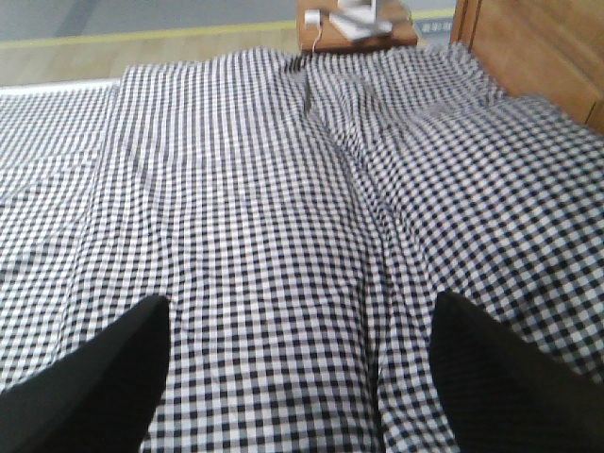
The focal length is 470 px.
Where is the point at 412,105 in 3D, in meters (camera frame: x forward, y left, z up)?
(1.196, -0.278, 0.278)

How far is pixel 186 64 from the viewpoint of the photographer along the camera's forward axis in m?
1.318

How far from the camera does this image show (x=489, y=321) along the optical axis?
0.101 metres

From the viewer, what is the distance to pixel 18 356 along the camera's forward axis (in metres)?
0.777

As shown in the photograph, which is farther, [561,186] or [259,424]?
[561,186]

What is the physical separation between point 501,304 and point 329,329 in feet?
0.804

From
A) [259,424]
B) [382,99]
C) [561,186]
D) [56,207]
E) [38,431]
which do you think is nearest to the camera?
[38,431]

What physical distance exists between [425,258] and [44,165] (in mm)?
926

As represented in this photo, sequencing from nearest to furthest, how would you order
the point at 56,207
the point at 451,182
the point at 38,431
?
the point at 38,431, the point at 451,182, the point at 56,207

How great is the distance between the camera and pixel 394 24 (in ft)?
5.361

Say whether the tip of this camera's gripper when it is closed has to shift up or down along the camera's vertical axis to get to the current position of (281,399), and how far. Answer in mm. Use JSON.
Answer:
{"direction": "down", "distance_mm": 211}

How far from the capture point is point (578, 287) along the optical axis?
635 mm

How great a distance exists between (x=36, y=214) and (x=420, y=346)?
0.842 m

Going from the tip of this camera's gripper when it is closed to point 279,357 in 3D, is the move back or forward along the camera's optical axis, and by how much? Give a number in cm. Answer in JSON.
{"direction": "forward", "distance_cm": 52.1}

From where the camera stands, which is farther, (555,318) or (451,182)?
(451,182)

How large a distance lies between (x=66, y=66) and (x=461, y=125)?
250.6 centimetres

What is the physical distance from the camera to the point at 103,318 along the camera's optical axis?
0.720 meters

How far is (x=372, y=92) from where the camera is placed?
124.2cm

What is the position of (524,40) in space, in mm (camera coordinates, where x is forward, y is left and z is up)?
(1076, -503, 399)

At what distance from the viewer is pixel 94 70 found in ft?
8.565

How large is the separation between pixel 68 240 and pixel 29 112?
0.591 meters

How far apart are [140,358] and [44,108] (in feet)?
4.831

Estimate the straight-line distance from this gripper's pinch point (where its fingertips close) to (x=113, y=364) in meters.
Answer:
0.050

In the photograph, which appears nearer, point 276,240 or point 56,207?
point 276,240

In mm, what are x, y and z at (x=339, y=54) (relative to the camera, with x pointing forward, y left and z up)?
(1578, -118, 540)

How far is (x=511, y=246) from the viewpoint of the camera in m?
0.694

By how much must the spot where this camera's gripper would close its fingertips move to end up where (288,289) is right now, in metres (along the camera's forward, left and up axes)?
(0.605, 0.025, -0.089)
